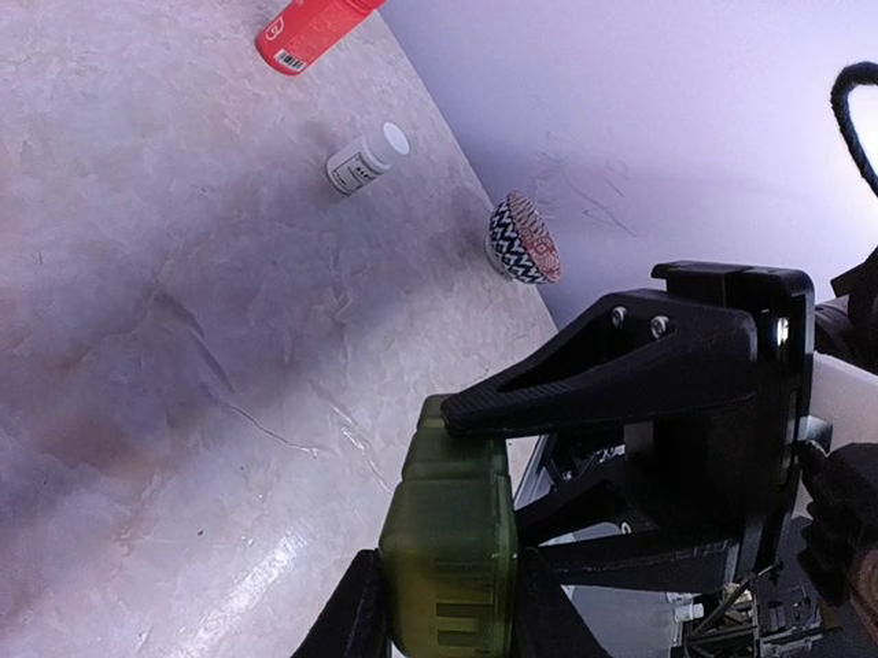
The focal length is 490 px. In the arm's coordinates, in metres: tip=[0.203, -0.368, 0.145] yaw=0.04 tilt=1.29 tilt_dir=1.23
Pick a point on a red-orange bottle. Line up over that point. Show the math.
Red-orange bottle: at (309, 26)
Spot straight below the gripper: (181, 580)
Offset right in the picture ≈ -0.056 m, after correcting for the viewing angle (in raw pixels, the point is right of the landing spot)
Offset up in the picture ≈ 0.358 m
Picture right, in the arm's axes = (cos(yaw), sin(yaw)) = (cos(0.04), sin(0.04)) = (0.999, 0.040)
Picture up, in the arm's axes = (-sin(yaw), cos(yaw)) = (-0.040, 0.999)
Move = offset right × picture right + offset up × picture up = -0.056 × (0.999, 0.040) + 0.358 × (-0.040, 0.999) = (-0.070, 0.355) m
Goal = tip + move = (0.203, -0.368) + (-0.070, 0.355) = (0.133, -0.013) m
Distance to move = √((-0.070)² + 0.355²) = 0.362 m
Already lined up (within 0.02 m)? 0.362 ≥ 0.02, so no
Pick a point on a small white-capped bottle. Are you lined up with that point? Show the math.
Small white-capped bottle: at (371, 156)
Spot straight below the gripper: (181, 580)
Offset right in the picture ≈ 0.037 m
Offset up in the picture ≈ 0.284 m
Picture right, in the arm's axes = (cos(yaw), sin(yaw)) = (cos(0.04), sin(0.04)) = (0.999, 0.040)
Picture up, in the arm's axes = (-sin(yaw), cos(yaw)) = (-0.040, 0.999)
Move = offset right × picture right + offset up × picture up = 0.037 × (0.999, 0.040) + 0.284 × (-0.040, 0.999) = (0.026, 0.285) m
Goal = tip + move = (0.203, -0.368) + (0.026, 0.285) = (0.229, -0.083) m
Distance to move = √(0.026² + 0.285²) = 0.286 m
Lined up (within 0.02 m)? 0.286 ≥ 0.02, so no
